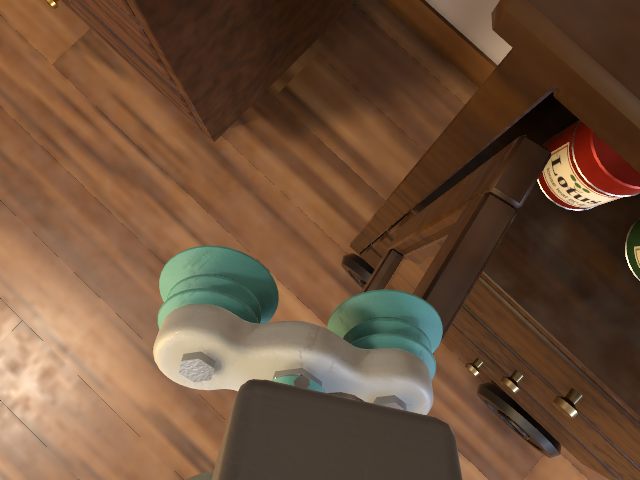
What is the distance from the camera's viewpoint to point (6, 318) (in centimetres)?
102.3

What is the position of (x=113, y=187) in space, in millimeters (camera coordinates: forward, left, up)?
(1057, 400, 102)

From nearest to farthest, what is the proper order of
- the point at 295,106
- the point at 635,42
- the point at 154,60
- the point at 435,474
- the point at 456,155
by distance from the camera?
the point at 435,474 < the point at 635,42 < the point at 456,155 < the point at 154,60 < the point at 295,106

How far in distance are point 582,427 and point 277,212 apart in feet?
2.101

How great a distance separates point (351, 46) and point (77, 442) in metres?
0.924

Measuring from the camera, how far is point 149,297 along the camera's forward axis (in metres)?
1.036

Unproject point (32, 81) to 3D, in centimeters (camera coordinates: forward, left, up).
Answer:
(107.5, 56.7, 31.2)

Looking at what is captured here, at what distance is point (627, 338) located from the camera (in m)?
0.448

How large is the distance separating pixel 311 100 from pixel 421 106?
22.1 centimetres

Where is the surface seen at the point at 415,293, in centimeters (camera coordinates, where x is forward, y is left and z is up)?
(21.5, -3.8, -2.1)

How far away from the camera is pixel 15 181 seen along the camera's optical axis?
1.052 metres

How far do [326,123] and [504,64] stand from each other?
893 mm

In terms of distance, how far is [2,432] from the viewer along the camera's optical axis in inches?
39.37

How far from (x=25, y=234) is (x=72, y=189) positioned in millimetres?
122

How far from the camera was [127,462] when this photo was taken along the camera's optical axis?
1.001m

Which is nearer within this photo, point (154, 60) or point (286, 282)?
point (154, 60)

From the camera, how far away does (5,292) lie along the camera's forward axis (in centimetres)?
102.8

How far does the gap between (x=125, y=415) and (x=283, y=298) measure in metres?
0.362

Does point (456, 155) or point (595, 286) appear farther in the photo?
point (595, 286)

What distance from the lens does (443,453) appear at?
0.073 m

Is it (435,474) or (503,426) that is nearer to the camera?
(435,474)

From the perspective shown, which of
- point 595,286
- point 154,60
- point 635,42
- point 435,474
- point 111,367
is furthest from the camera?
point 111,367

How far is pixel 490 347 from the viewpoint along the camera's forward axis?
2.162ft
